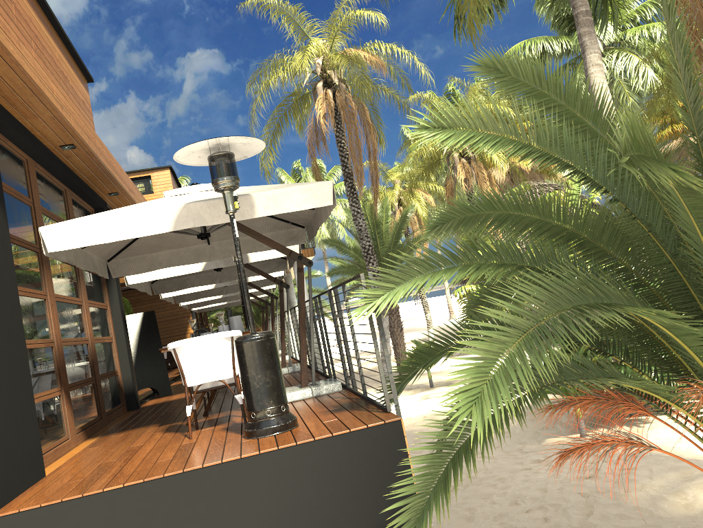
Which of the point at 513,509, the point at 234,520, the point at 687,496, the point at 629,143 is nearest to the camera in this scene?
the point at 629,143

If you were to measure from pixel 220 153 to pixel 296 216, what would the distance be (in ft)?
8.00

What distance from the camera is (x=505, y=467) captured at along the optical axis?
28.1 feet

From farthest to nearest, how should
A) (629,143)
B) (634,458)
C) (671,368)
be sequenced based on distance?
(671,368) > (634,458) > (629,143)

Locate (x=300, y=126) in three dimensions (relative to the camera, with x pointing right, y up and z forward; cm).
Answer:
(-195, 481, 2324)

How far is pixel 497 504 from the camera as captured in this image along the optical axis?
23.3ft

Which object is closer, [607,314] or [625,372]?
[607,314]

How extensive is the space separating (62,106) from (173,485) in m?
3.64

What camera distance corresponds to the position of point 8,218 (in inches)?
203

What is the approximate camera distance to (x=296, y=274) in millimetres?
22984

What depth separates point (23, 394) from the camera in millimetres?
4369

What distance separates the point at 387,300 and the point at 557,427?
7403mm

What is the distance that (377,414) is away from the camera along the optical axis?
14.0 feet

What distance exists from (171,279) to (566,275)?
27.4 ft

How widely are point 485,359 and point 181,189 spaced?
401cm

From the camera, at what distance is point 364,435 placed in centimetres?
395

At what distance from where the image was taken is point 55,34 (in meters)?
7.49

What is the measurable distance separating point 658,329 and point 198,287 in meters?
9.02

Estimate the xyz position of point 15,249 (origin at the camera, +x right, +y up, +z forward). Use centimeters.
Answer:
(-286, 3, 518)

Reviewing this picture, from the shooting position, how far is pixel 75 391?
6147mm

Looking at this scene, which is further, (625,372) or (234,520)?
(625,372)

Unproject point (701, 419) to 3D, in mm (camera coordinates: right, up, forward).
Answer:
(2217, -1059, 3858)

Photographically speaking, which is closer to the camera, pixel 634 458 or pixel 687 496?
pixel 634 458
